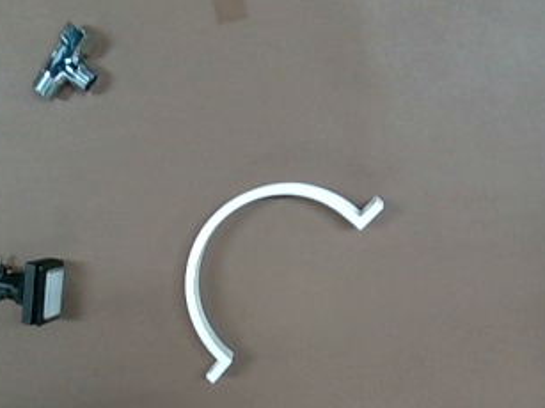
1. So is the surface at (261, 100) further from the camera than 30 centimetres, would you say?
Yes.
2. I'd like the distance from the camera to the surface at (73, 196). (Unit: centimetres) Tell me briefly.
Looking through the camera, the surface at (73, 196) is about 55.7 centimetres away.
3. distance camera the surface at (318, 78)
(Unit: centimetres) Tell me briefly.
Along the camera's viewing axis, the surface at (318, 78) is 54.3 centimetres out.
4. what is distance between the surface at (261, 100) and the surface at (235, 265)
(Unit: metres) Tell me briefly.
The surface at (261, 100) and the surface at (235, 265) sit about 0.131 metres from each other.
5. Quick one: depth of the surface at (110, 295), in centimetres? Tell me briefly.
In this image, the depth of the surface at (110, 295) is roughly 56.1 centimetres.
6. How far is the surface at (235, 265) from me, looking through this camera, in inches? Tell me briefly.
In camera coordinates, the surface at (235, 265) has a depth of 21.9 inches.
